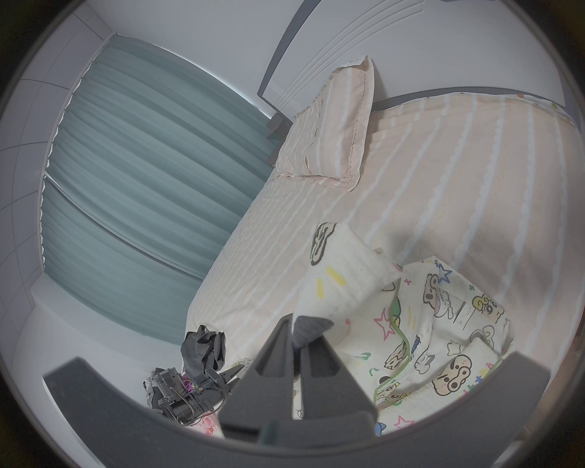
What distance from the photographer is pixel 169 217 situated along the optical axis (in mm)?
1263

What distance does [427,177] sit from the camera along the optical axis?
0.24m

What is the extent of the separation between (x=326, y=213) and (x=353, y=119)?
0.30 metres

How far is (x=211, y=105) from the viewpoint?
1039 mm

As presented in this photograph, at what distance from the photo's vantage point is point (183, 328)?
68.87 inches

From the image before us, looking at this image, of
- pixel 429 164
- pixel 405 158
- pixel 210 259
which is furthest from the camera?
pixel 210 259

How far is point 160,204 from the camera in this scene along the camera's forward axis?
1.19 metres

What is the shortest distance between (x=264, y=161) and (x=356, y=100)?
120.1cm

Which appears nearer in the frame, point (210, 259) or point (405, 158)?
point (405, 158)

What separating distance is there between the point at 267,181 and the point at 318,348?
46.22 inches

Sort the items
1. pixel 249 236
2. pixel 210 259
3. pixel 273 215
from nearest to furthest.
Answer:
pixel 273 215 < pixel 249 236 < pixel 210 259

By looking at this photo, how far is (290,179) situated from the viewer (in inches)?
29.81

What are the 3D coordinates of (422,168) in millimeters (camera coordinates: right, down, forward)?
(267, -136, 253)

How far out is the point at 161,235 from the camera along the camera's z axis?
1.29m

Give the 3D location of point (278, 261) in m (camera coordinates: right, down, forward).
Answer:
(-0.042, 0.087, 0.495)

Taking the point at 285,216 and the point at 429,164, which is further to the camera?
the point at 285,216

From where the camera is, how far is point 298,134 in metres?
0.71

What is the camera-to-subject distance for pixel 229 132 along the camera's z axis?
120.7 cm

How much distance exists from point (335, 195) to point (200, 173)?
4.304ft

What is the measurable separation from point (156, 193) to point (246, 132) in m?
1.00

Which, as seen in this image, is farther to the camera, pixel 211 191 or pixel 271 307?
pixel 211 191

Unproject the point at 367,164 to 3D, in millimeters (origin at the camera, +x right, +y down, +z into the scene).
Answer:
(209, -196, 393)

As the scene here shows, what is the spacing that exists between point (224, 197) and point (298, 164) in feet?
3.39
